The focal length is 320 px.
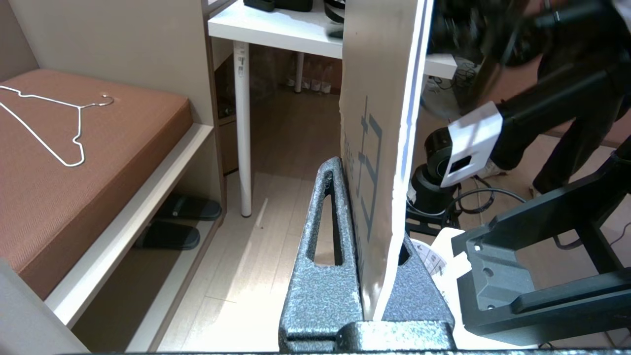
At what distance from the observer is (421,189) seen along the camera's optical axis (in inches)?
23.90

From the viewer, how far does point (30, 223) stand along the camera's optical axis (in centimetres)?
51.4

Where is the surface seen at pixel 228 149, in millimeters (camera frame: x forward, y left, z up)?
(1315, 358, 127)

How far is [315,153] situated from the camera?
62.12 inches

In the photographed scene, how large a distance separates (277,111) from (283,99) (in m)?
0.13

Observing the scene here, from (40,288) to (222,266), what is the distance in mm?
596

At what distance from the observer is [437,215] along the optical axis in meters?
0.63

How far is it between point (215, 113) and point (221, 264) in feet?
1.63

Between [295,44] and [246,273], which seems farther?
[246,273]

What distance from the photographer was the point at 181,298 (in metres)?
0.96

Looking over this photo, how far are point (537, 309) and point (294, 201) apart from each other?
3.740 feet

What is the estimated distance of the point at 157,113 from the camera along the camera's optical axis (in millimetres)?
799

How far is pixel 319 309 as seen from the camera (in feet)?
0.25

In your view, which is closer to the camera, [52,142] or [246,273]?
[52,142]

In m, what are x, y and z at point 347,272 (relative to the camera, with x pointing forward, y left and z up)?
(0.085, -0.008, -0.025)

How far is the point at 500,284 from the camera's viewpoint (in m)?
0.26

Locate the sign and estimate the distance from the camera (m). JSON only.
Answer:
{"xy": [379, 123], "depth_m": 0.073}

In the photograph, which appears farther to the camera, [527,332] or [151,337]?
[151,337]
